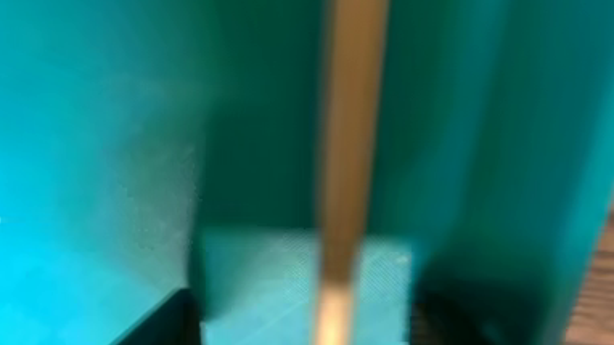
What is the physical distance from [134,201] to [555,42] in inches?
2.83

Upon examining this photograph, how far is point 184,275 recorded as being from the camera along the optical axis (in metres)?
0.10

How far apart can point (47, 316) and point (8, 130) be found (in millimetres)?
40

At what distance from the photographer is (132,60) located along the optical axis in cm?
7.9

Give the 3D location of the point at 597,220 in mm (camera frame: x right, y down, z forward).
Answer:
(49, 8, 89)

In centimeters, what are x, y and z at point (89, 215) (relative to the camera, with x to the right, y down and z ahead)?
(-3.9, 0.8, 9.3)

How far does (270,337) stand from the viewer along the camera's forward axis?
0.336 feet

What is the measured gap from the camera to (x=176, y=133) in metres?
0.09

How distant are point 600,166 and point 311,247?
49 millimetres

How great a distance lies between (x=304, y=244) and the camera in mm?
92

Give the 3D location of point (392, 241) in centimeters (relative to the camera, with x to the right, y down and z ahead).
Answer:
(1.5, 1.2, 9.1)

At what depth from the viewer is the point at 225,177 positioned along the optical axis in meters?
0.09

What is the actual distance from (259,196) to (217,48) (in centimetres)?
2.6

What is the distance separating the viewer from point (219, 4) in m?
0.07

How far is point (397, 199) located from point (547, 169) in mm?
24

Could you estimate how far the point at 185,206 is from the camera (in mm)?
91

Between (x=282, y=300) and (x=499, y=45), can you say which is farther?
(x=282, y=300)

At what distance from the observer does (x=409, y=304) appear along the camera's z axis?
97 mm

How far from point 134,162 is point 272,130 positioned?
0.96 inches

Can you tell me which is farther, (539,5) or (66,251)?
(66,251)
